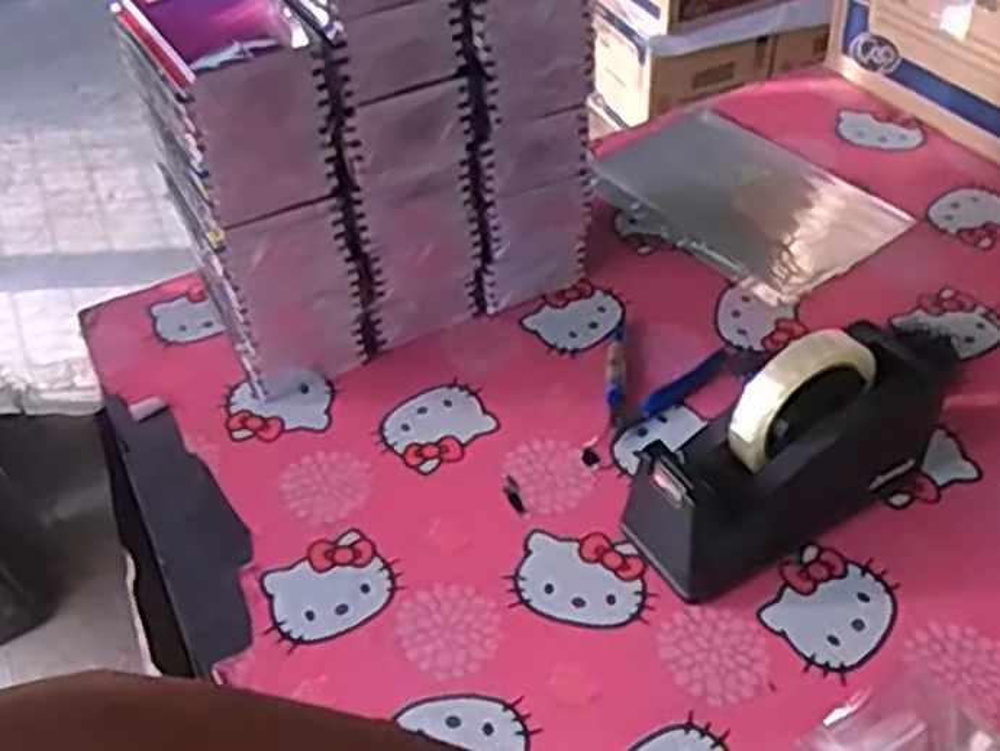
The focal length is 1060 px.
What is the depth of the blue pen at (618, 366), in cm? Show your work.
Edge pixels: (617, 324), (617, 427)
Physical size parallel to the image plane ~ 7.8 cm
Size in pixels = 427 - 324 = 103 px
Distance = focal length * physical size / size in pixels = 1060 * 7.8 / 103 = 80.3 cm
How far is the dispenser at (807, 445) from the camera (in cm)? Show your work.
Edge pixels: (642, 555), (946, 337)
Physical size parallel to the image plane ~ 23.9 cm
Size in pixels = sqrt((946 - 642)**2 + (555 - 337)**2) = 374 px
Distance = focal length * physical size / size in pixels = 1060 * 23.9 / 374 = 67.7 cm
